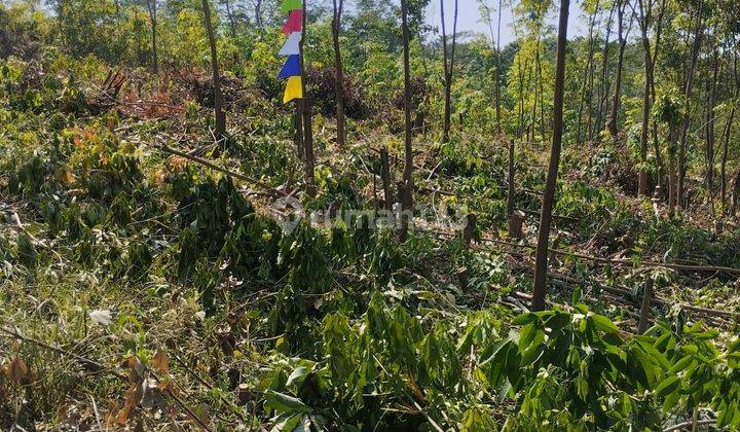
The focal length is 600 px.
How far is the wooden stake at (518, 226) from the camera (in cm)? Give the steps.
Edge pixels: (518, 209), (513, 239)
Actual span ≈ 25.0 cm
Apparent span = √((518 − 513)² + (239 − 209)²) = 30 px
Depth = focal length × actual span / apparent span = 600 × 25.0 / 30 = 500.0 cm
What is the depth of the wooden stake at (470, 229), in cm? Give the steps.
Edge pixels: (469, 213), (469, 245)
Actual span ≈ 22.2 cm
Apparent span = 245 − 213 = 32 px
Depth = focal length × actual span / apparent span = 600 × 22.2 / 32 = 416.2 cm
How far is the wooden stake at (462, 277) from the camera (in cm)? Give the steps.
Edge pixels: (462, 266), (462, 290)
Actual span ≈ 14.3 cm
Apparent span = 290 − 266 = 24 px
Depth = focal length × actual span / apparent span = 600 × 14.3 / 24 = 357.5 cm
